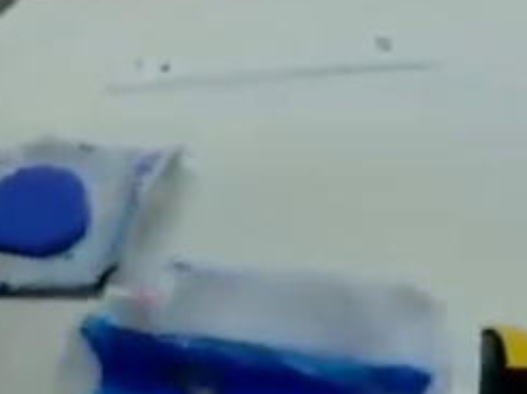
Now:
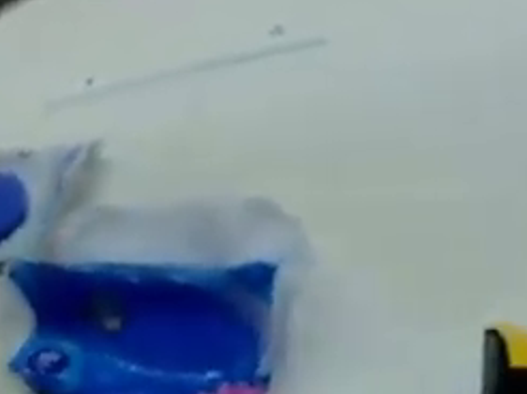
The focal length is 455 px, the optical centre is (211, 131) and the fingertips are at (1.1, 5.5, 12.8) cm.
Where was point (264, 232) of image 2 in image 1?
[410, 325]
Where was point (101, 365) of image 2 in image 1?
out of view
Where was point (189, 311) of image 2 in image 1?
out of view
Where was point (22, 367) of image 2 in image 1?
out of view
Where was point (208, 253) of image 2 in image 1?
[338, 341]
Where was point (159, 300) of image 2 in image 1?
[267, 382]
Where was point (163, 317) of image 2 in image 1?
out of view
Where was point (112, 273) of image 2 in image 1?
[215, 349]
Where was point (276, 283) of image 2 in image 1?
[427, 393]
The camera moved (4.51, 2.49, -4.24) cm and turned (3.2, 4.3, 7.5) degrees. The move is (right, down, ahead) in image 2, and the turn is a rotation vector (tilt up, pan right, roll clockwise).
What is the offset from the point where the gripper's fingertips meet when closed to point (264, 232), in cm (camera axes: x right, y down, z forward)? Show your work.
Match in image 1: (410, 325)
Lens distortion: too large to triangulate
Estimated depth ≈ 17.8 cm
Right of the camera = (x - centre x) × depth / focal length = (264 - 211) × 17.8 / 455 = 2.1 cm
Down from the camera = (y - centre y) × depth / focal length = (232 - 131) × 17.8 / 455 = 4.0 cm
From the fingertips = (right, down, depth) - fingertips = (2.1, 4.0, 17.8) - (1.1, 5.5, 12.8) = (1.0, -1.5, 5.0) cm
Would closing now pinch that exact spot? no
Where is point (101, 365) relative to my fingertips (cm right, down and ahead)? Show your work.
Match in image 1: out of view, so can't triangulate
Estimated depth ≈ 17.9 cm
Right of the camera ≈ -4.9 cm
Down from the camera ≈ 10.4 cm
From the fingertips = (right, down, depth) - fingertips = (-4.9, 10.4, 17.9) - (1.1, 5.5, 12.8) = (-6.0, 4.9, 5.1) cm
Would closing now pinch that exact spot? no
